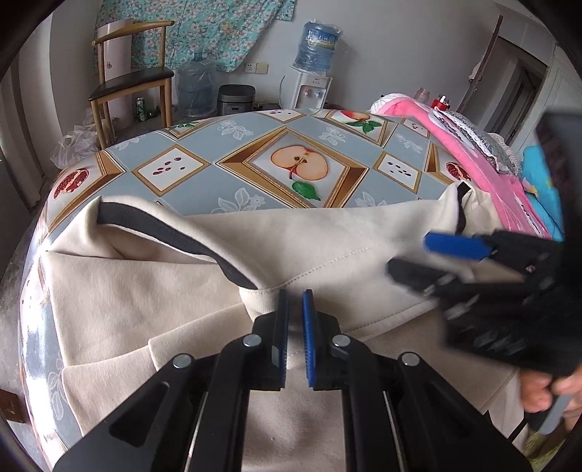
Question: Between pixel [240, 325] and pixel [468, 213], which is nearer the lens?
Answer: pixel [240, 325]

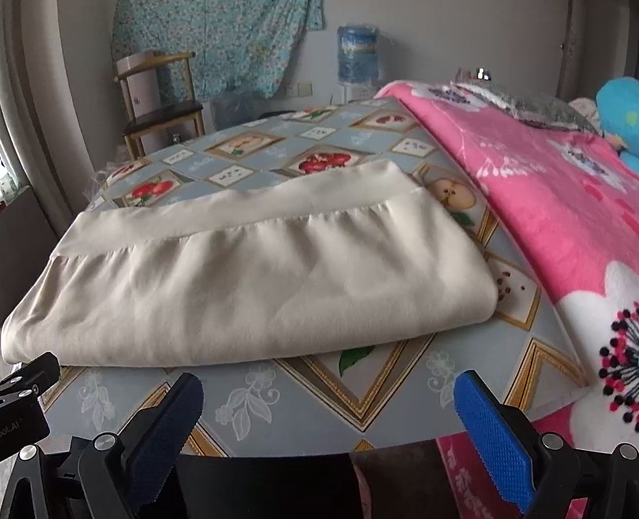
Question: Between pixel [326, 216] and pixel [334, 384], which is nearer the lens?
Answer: pixel [334, 384]

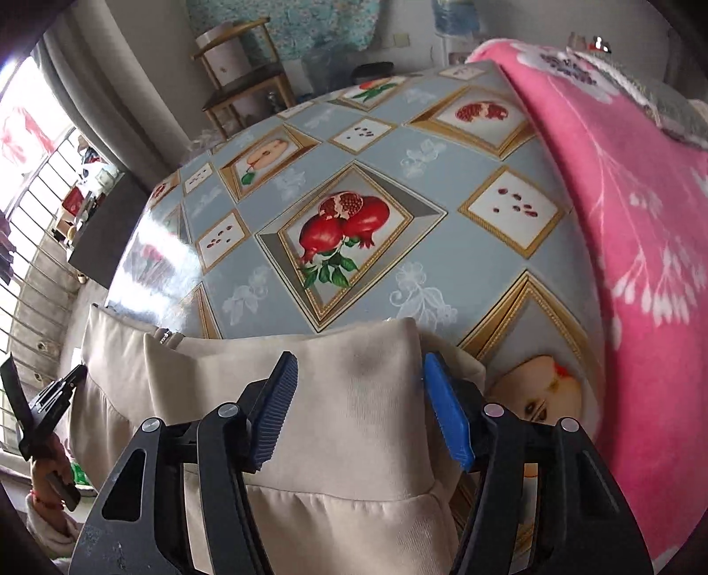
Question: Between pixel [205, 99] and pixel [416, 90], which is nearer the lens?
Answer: pixel [416, 90]

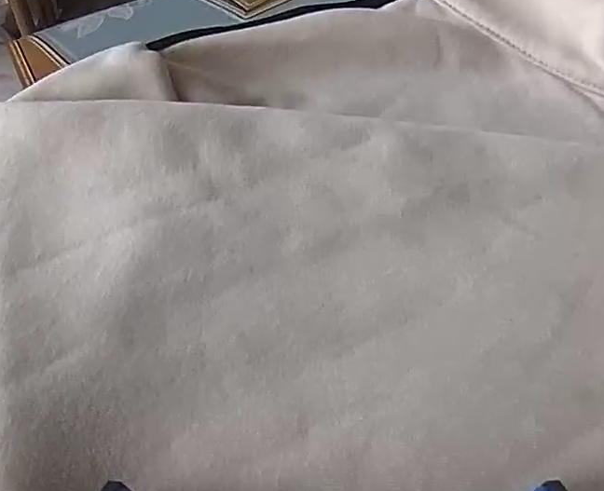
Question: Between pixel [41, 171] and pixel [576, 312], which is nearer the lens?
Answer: pixel [576, 312]

